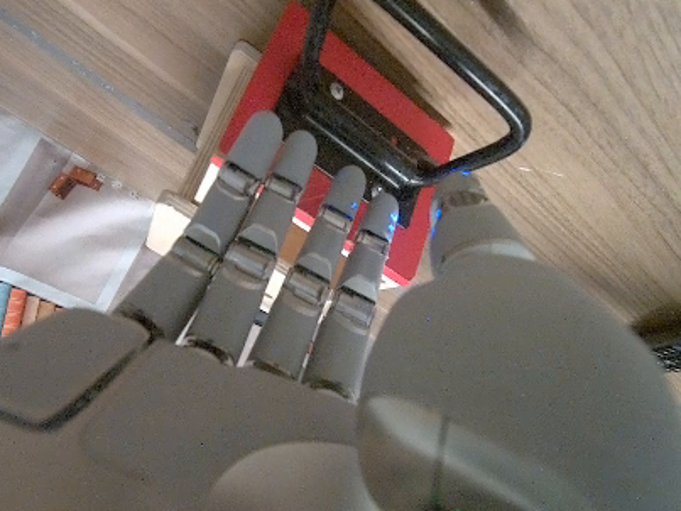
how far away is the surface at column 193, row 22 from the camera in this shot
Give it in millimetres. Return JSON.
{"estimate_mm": 233}
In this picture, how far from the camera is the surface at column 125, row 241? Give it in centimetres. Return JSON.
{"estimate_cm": 56.2}
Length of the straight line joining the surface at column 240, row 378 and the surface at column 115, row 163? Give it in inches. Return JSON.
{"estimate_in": 21.5}
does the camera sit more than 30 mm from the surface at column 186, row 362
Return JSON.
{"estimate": true}
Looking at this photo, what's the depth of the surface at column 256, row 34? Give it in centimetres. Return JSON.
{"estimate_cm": 22.5}
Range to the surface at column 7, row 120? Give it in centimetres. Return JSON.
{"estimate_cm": 49.1}
